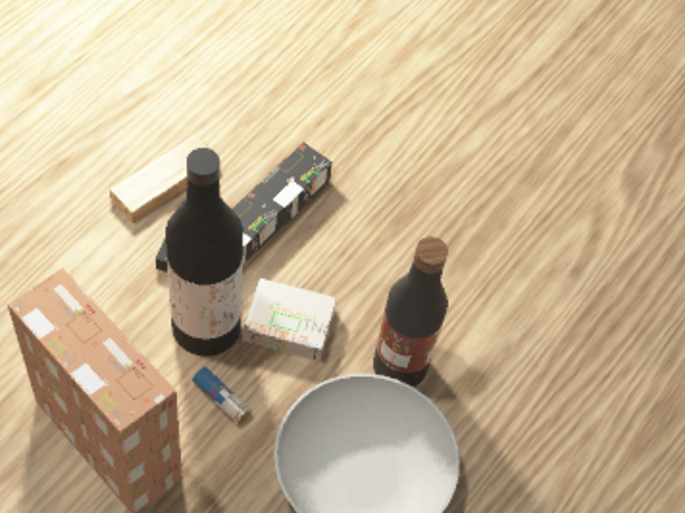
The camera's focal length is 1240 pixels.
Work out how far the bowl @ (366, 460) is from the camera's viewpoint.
The photo places the bowl @ (366, 460) at a depth of 1.28 meters.
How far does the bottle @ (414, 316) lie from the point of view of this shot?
From the look of it, the bottle @ (414, 316) is 1.21 meters from the camera.
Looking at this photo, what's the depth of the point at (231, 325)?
From where the picture was taken, the point at (231, 325) is about 1.30 meters away.
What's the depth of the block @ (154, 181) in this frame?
The camera sees the block @ (154, 181) at a depth of 1.42 meters.
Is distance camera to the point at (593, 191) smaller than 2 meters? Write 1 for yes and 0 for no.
1
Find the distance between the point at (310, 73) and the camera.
The range from the camera to the point at (310, 73) is 1.56 meters.
